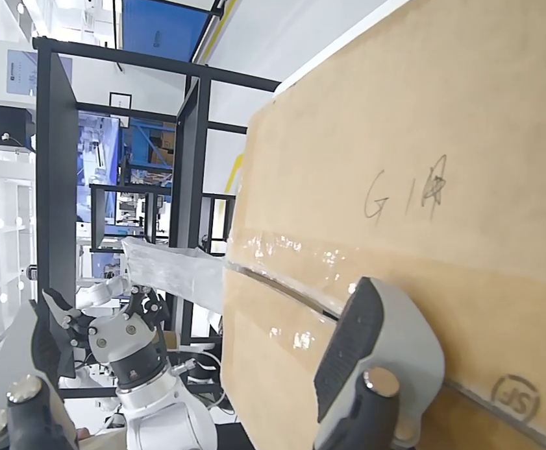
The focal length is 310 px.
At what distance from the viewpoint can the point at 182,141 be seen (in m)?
0.97

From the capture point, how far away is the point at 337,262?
5.49 inches

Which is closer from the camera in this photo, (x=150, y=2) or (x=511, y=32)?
(x=511, y=32)

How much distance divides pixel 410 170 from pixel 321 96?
72 mm

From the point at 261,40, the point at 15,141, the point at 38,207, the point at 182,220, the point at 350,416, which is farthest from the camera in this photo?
the point at 15,141

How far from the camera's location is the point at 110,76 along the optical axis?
314.4 cm

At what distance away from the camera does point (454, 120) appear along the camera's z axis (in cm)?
10.3

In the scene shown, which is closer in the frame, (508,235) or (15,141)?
(508,235)

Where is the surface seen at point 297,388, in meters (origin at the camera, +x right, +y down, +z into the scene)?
(0.013, 0.087, 0.162)

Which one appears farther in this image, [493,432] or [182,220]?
[182,220]

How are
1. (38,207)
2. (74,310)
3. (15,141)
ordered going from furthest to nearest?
(15,141) → (38,207) → (74,310)

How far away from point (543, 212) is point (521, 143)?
0.02 metres

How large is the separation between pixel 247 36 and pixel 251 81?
6.576 ft

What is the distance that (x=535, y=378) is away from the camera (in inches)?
2.96

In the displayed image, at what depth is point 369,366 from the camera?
81mm

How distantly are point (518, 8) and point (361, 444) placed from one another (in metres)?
0.11

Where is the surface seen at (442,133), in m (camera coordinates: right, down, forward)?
(0.051, -0.027, 0.106)

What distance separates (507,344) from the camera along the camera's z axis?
0.08 meters

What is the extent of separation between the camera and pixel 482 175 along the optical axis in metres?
0.09

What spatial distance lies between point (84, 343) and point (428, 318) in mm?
359

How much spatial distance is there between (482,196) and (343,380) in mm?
61

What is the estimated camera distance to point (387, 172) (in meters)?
0.12

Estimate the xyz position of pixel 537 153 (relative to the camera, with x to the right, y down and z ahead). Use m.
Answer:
(0.061, -0.016, 0.082)
